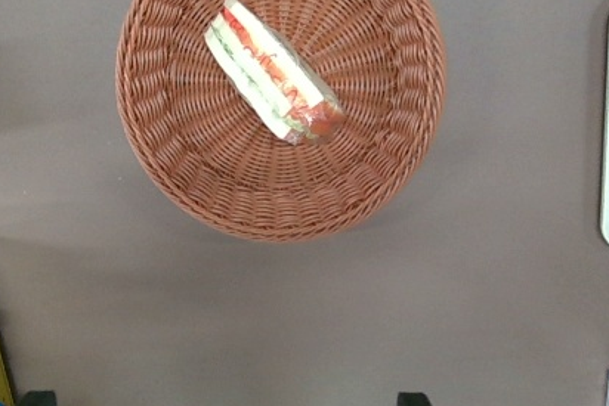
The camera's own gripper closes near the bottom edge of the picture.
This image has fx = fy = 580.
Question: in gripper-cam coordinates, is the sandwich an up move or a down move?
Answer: Up.

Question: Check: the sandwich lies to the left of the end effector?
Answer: No.

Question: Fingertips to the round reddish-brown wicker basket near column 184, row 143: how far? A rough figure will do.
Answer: 43 cm.

